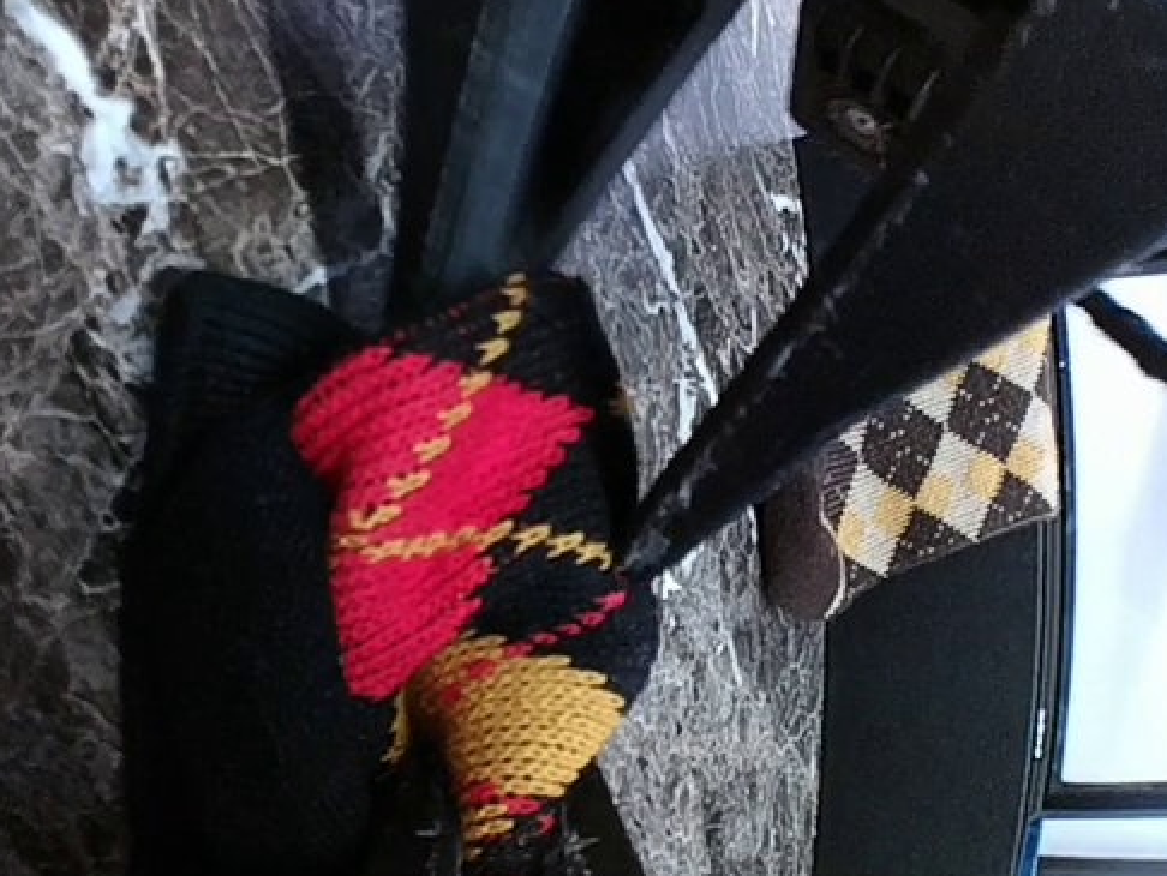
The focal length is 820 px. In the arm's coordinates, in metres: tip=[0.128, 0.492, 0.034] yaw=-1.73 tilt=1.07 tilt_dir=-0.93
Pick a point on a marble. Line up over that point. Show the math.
Marble: pixel (58, 70)
Going straight down, the gripper lands at: (383, 802)
Error right in the image ≈ -0.058 m
Error up in the image ≈ 0.083 m
Image right, in the arm's axes = (cos(yaw), sin(yaw)) = (cos(-1.73), sin(-1.73)) = (-0.159, -0.987)
Image up, in the arm's axes = (-sin(yaw), cos(yaw)) = (0.987, -0.159)
Move = error right × image right + error up × image up = -0.058 × (-0.159, -0.987) + 0.083 × (0.987, -0.159) = (0.091, 0.044) m
Goal = tip + move = (0.128, 0.492) + (0.091, 0.044) = (0.219, 0.536) m
Distance to move = √(0.091² + 0.044²) = 0.101 m
Lined up before moving (within 0.02 m)? 0.101 ≥ 0.02, so no
